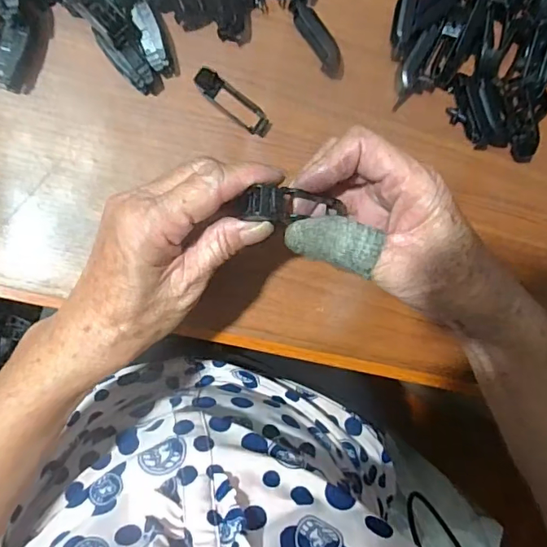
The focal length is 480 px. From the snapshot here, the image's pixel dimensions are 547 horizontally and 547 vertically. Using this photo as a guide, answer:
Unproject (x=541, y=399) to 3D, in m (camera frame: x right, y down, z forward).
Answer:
(0.153, 0.072, 0.276)

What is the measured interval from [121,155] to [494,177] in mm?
284

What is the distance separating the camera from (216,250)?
246mm

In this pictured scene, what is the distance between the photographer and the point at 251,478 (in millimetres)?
316

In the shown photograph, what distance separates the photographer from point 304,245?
0.243m

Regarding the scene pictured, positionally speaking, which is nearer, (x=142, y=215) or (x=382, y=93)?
(x=142, y=215)

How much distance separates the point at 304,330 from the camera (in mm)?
364

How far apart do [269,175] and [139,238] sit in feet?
0.233

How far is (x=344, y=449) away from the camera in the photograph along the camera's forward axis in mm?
419

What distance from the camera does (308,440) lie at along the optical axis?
39.5 cm

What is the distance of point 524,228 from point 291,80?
0.724 feet

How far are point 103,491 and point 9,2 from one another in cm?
30.2

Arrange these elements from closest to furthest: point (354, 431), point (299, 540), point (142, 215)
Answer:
point (142, 215) < point (299, 540) < point (354, 431)

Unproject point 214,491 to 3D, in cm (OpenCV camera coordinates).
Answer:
(-3.7, 13.6, 30.2)

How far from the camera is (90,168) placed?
32.8 centimetres

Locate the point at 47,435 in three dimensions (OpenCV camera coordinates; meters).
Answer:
(-0.119, 0.086, 0.255)

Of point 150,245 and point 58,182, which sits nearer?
point 150,245

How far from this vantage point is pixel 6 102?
31.6 cm

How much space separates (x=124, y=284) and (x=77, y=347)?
0.137 feet

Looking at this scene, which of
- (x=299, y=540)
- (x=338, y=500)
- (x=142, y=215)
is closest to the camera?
(x=142, y=215)

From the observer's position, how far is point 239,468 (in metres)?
0.319

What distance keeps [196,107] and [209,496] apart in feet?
0.843

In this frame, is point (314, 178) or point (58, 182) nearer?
point (314, 178)
